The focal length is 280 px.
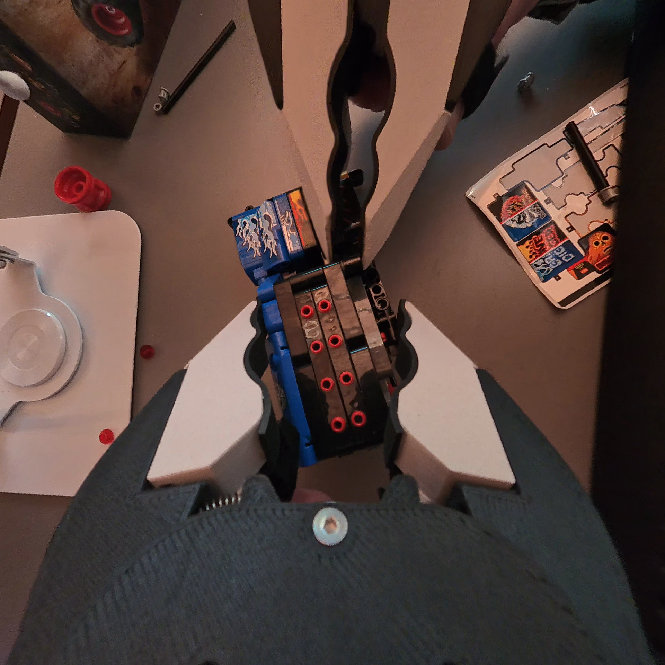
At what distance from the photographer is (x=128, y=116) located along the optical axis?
23.4 centimetres

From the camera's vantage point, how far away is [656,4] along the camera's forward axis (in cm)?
18.1

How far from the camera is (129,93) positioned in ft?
0.750

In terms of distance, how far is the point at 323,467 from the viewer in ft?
0.639

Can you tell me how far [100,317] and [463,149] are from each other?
1.013ft

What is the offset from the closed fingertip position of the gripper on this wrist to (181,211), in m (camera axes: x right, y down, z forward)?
(-0.124, -0.084, 0.077)

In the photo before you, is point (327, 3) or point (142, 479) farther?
point (327, 3)

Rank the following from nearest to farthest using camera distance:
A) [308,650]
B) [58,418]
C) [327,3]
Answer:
[308,650], [327,3], [58,418]

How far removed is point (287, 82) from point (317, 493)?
8.83 inches

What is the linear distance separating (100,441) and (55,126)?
27.1cm

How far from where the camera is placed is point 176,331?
219 mm

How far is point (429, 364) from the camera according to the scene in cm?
9.2

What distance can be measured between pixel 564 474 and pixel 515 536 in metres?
0.020

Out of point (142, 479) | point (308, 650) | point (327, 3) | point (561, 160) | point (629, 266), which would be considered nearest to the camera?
point (308, 650)

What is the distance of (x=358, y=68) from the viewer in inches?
4.69

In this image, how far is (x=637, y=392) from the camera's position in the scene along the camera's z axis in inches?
6.32

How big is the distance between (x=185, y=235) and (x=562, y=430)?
0.305 meters

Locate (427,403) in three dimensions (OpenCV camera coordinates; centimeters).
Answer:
(2.6, 2.0, 7.8)

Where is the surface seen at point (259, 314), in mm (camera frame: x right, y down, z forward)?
(-32, -8, 121)

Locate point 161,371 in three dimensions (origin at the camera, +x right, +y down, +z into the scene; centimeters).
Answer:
(-13.3, 3.0, 21.7)

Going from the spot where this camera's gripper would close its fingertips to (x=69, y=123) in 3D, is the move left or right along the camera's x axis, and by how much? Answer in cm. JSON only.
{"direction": "left", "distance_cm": 22.1}

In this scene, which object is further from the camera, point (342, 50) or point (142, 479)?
point (342, 50)

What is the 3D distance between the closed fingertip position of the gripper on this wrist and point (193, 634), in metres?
0.128

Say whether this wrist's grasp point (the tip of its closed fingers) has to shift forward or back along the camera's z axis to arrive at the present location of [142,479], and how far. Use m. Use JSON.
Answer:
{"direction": "back", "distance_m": 0.092}

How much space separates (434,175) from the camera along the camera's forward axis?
20.5 centimetres

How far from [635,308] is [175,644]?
0.246 meters
